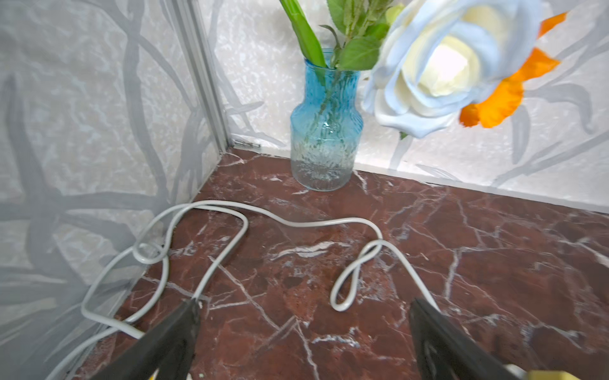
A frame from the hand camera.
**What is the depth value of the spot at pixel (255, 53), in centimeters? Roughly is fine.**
37

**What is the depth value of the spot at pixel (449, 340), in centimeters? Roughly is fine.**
7

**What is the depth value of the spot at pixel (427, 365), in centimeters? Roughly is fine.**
8

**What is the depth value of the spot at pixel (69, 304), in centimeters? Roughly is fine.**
26

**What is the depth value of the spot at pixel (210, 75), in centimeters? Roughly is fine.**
40

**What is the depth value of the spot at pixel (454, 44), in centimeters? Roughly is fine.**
10

